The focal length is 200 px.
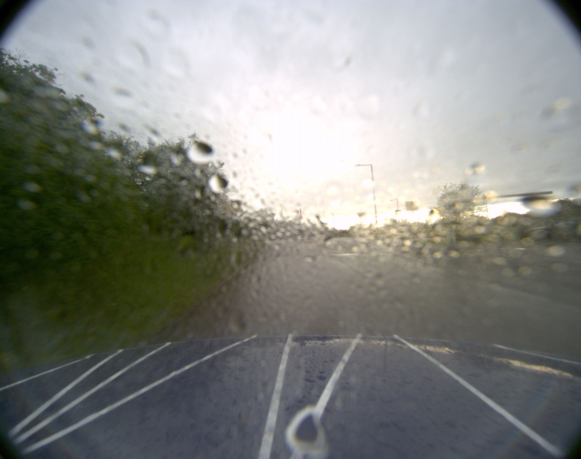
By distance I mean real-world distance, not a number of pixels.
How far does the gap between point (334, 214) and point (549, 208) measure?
157 feet

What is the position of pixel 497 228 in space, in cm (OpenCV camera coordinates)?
(2598, -36, 2578)

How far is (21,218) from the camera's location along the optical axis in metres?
2.20

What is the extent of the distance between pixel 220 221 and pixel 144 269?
7.33 metres

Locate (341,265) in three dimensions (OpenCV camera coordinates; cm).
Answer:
(204, 140, 843)

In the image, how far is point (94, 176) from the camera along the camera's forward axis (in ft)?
9.45

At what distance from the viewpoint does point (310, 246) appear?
57.6ft

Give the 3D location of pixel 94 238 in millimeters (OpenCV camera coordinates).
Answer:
(-2696, 87, 2792)

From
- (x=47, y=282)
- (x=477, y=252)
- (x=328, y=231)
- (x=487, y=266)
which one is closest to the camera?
(x=47, y=282)

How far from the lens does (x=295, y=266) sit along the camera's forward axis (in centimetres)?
881

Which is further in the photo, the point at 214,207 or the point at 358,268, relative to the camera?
the point at 214,207

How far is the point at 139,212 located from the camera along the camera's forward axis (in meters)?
3.73

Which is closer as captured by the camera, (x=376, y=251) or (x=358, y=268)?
(x=358, y=268)

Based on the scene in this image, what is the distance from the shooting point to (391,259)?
31.8 ft

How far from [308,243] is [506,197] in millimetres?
14433

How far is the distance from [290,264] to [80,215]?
749cm

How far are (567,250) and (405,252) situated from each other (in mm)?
6288

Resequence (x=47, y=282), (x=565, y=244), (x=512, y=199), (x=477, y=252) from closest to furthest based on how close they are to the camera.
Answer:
(x=47, y=282), (x=512, y=199), (x=477, y=252), (x=565, y=244)

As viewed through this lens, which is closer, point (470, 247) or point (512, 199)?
point (512, 199)

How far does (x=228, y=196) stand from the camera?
1239 centimetres

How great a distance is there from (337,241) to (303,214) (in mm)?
25063

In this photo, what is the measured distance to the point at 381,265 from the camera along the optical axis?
8412 millimetres

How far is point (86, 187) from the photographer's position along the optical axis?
279 centimetres
